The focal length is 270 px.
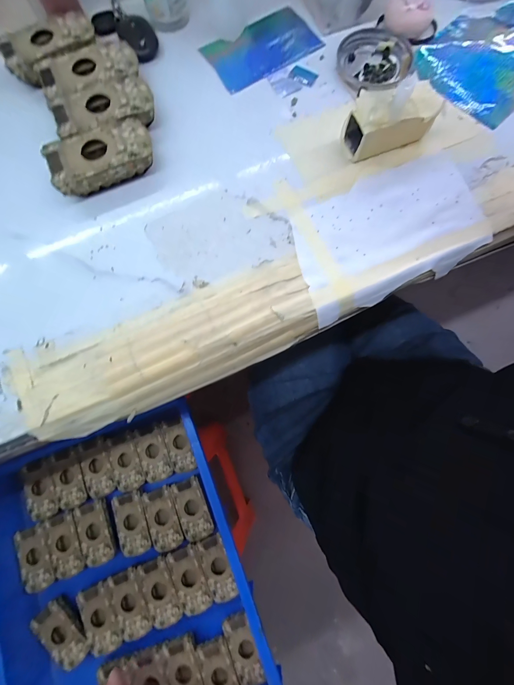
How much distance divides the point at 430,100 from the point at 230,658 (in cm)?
75.9

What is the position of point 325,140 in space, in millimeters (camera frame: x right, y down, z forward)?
(71, -210, 280)

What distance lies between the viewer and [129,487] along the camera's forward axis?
18.60 inches

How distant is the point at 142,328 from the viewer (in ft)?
0.782

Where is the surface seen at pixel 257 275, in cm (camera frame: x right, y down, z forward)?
(0.0, -6.1, 24.7)

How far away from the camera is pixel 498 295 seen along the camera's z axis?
3.358ft

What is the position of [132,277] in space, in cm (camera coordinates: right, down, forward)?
(-11.7, -6.1, 25.3)

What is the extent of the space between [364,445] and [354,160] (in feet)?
0.975

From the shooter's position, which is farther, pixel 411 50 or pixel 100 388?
pixel 411 50

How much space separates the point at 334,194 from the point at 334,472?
296 millimetres

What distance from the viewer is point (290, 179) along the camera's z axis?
26.8 centimetres

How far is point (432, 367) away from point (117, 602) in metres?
0.589

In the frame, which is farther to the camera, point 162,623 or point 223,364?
point 162,623

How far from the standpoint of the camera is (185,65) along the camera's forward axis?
0.306 meters

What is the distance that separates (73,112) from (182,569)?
0.625 m

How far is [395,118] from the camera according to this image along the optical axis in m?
0.242

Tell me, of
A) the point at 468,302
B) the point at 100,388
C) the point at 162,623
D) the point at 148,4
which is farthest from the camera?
the point at 468,302

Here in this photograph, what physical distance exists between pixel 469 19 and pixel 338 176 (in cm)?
25.5

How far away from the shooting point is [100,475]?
47.5 centimetres

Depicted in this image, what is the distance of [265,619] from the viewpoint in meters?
0.827

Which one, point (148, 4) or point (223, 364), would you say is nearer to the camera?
point (223, 364)

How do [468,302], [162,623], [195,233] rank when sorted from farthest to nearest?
1. [468,302]
2. [162,623]
3. [195,233]

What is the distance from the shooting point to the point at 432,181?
0.265 meters
